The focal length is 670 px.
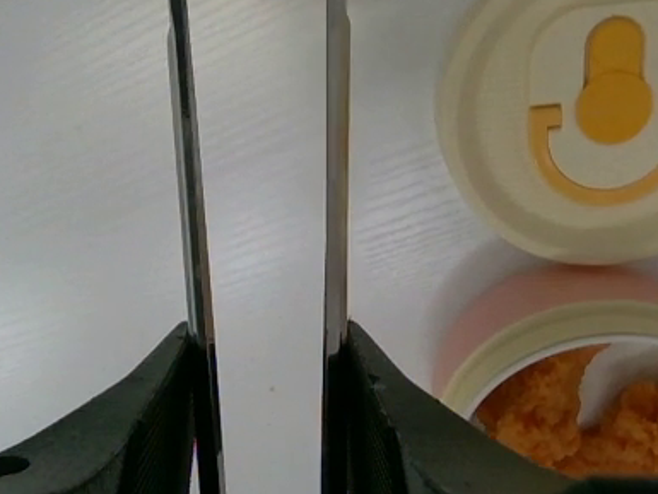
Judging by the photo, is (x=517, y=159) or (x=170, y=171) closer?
(x=517, y=159)

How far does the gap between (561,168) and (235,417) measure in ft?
0.603

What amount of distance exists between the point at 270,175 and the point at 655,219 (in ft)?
0.473

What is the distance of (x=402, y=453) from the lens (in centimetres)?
7.8

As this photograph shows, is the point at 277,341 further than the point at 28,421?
No

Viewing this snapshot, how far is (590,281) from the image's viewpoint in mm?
252

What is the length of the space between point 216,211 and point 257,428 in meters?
0.111

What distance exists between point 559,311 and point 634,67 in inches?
3.37

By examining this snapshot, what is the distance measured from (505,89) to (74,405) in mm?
245

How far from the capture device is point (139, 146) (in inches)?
10.49

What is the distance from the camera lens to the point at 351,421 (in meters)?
0.091

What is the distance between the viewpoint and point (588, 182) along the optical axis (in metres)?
0.244

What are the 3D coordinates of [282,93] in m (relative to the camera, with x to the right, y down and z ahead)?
(-0.018, -0.059, 0.254)

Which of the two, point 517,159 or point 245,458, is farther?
point 245,458

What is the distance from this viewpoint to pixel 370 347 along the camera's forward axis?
0.125 meters

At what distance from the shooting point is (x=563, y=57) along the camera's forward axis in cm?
22.8

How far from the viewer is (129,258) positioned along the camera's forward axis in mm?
287

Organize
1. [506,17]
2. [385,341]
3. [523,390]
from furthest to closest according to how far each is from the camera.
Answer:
[385,341] → [523,390] → [506,17]

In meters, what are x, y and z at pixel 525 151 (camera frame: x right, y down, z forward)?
(0.070, -0.034, 0.243)

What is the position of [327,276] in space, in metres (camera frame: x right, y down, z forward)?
(-0.001, 0.012, 0.281)

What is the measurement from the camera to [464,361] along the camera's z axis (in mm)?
250

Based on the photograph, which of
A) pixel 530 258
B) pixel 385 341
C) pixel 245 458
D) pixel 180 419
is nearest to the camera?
pixel 180 419

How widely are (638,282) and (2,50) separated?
0.853 ft
